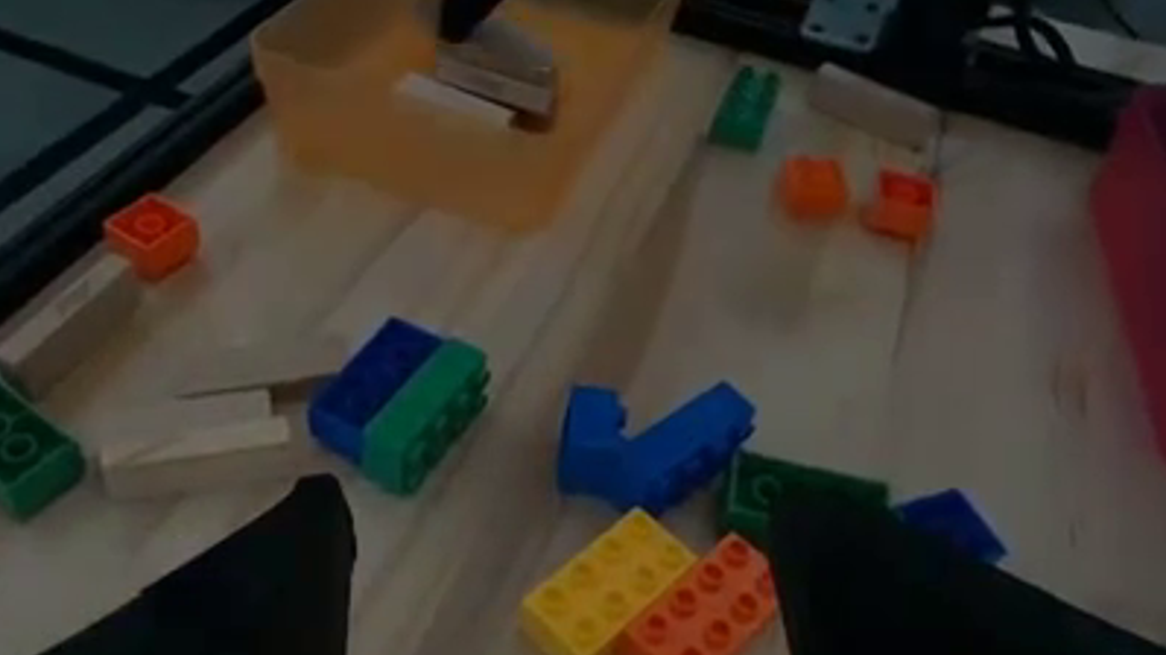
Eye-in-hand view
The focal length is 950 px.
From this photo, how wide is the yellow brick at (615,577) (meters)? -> roughly 0.030 m
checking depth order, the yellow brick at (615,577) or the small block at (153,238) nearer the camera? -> the yellow brick
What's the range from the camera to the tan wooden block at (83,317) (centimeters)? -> roughly 41.9 cm
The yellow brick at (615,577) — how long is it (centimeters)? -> roughly 6.6 cm
